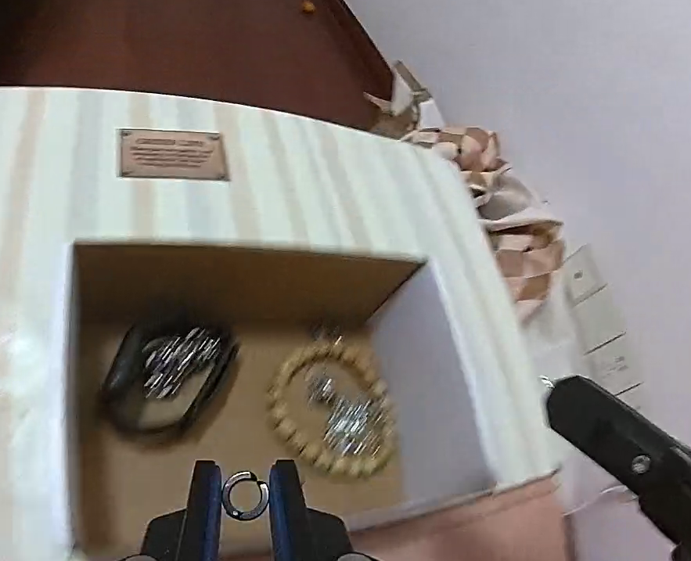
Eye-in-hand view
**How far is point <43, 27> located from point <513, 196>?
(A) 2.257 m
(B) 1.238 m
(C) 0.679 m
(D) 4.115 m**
(B)

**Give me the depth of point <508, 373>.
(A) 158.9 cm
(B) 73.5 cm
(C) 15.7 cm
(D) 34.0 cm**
(D)

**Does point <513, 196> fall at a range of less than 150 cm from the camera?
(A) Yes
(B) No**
(A)

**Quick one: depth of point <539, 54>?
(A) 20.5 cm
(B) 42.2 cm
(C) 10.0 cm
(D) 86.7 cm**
(D)

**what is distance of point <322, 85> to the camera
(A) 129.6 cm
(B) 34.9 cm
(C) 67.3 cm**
(A)

